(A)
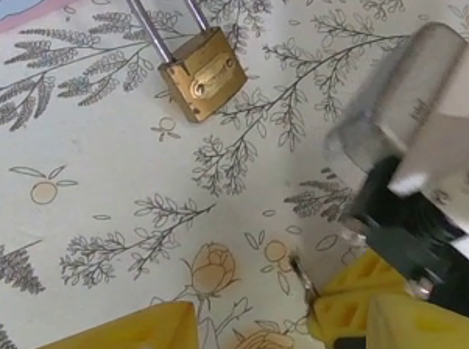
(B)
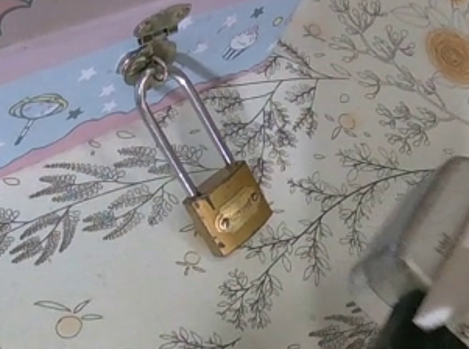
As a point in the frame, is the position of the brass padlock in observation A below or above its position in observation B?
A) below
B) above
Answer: B)
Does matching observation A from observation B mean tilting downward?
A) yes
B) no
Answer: A)
